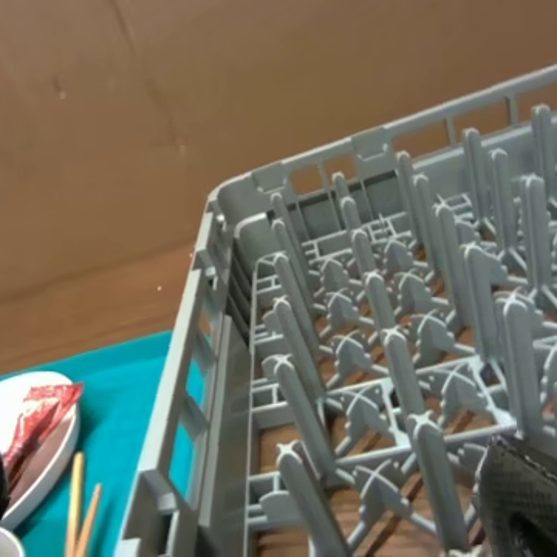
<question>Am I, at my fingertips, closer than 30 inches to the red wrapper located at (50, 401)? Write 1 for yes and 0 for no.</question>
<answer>1</answer>
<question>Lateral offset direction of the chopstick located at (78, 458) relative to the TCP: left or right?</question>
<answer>The answer is left.</answer>
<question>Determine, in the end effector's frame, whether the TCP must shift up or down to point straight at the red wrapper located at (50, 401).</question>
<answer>Go down.</answer>
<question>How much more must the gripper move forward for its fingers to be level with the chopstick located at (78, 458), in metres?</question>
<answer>0.200 metres ahead.</answer>
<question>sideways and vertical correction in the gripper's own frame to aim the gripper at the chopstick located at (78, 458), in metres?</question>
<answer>Move 0.118 metres left and 0.197 metres down.</answer>
